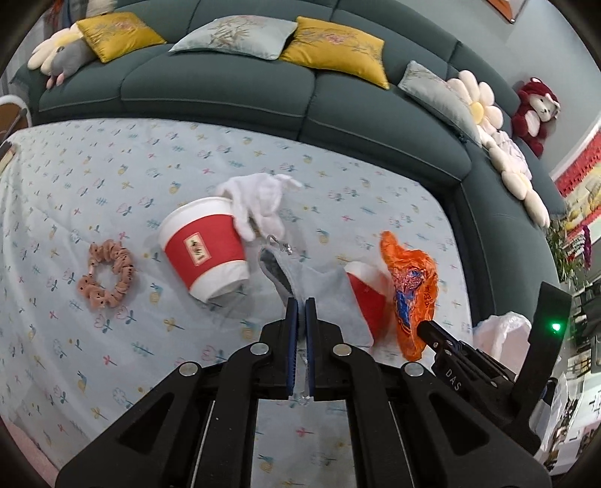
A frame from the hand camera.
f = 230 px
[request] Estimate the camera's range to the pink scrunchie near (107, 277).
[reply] Roughly 7 inches.
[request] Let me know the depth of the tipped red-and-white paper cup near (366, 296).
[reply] The tipped red-and-white paper cup near (366, 296) sits about 8 inches away.
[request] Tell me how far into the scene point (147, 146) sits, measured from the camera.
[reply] Looks like 11 inches.
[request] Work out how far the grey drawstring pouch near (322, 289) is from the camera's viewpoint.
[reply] 6 inches from the camera.
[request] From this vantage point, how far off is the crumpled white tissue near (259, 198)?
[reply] About 9 inches from the camera.
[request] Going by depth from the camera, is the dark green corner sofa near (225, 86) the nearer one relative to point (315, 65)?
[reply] yes
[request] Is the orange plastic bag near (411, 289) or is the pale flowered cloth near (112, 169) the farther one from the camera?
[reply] The more distant is the pale flowered cloth.
